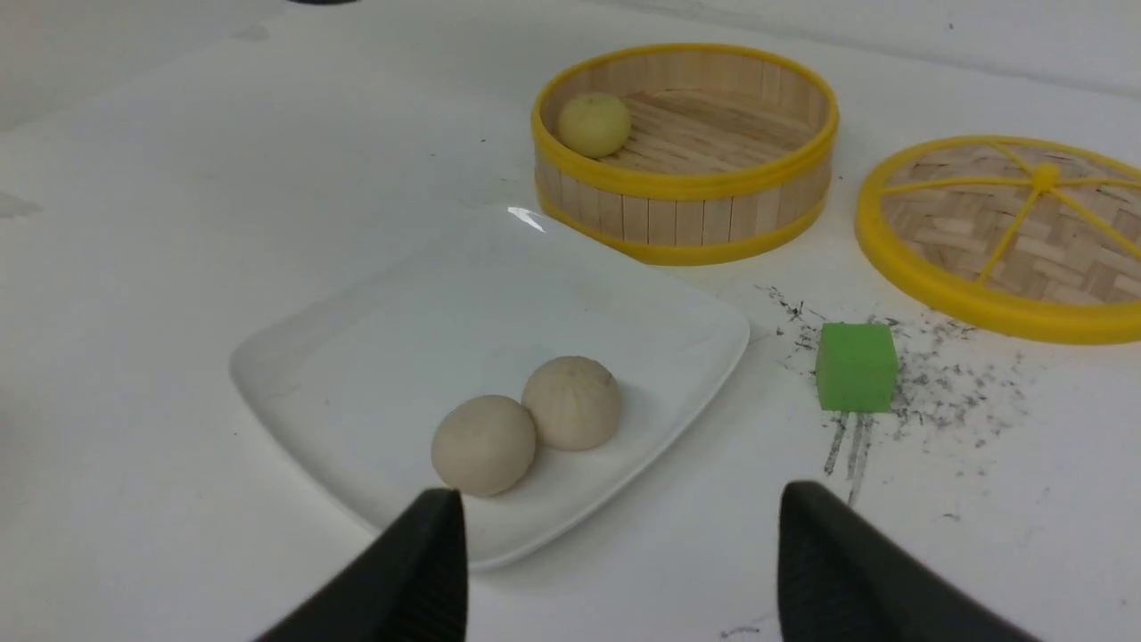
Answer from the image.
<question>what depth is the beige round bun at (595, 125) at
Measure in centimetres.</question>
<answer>60.3 centimetres</answer>
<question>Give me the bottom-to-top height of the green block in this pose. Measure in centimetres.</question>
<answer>3.3 centimetres</answer>
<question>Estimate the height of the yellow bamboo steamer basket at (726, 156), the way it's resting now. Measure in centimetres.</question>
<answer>6.6 centimetres</answer>
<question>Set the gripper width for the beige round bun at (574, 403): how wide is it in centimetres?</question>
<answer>4.8 centimetres</answer>
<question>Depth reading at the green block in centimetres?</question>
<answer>42.3 centimetres</answer>
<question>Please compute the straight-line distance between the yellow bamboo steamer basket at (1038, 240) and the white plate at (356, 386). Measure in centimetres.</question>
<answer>42.0 centimetres</answer>
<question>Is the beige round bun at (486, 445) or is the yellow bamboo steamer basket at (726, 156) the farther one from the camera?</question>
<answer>the yellow bamboo steamer basket</answer>
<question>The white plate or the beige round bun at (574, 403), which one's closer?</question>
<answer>the beige round bun</answer>
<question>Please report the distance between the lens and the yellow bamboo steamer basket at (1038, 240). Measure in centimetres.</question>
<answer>49.6 centimetres</answer>
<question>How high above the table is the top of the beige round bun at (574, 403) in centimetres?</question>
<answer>4.4 centimetres</answer>
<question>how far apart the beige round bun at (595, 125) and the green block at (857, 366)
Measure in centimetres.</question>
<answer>28.4 centimetres</answer>
